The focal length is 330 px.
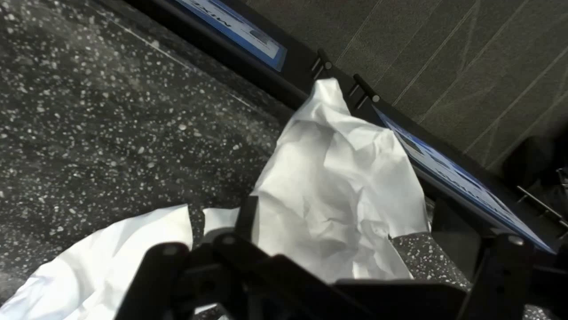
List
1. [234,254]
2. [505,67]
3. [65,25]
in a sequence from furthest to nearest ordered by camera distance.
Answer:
1. [505,67]
2. [65,25]
3. [234,254]

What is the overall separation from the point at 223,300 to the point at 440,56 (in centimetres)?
104.2

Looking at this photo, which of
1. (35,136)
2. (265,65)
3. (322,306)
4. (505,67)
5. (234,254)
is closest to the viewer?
(322,306)

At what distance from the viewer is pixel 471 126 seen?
1047mm

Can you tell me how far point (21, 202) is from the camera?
0.672 ft

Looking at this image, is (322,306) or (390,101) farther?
(390,101)

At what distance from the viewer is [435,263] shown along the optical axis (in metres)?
0.213

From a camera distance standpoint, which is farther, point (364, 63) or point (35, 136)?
point (364, 63)

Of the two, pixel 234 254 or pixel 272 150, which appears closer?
pixel 234 254

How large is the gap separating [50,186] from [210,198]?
98mm

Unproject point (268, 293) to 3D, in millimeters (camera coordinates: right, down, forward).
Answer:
(-4, 35, 87)

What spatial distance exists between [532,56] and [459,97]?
22.1 cm

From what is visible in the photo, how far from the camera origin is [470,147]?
1.075 meters

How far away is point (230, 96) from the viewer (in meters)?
0.172

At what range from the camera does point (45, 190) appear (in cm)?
20.0

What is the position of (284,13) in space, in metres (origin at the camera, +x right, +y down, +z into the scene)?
(-0.002, -0.421, 0.925)

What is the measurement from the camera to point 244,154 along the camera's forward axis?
0.185 metres

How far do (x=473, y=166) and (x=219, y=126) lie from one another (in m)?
0.879

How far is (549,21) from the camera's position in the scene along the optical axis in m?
0.914

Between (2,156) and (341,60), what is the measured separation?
0.905 m

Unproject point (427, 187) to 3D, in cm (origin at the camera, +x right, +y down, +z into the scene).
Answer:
(17.2, 3.1, 39.2)

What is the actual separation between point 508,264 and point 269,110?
126 mm

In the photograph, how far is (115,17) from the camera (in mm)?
159
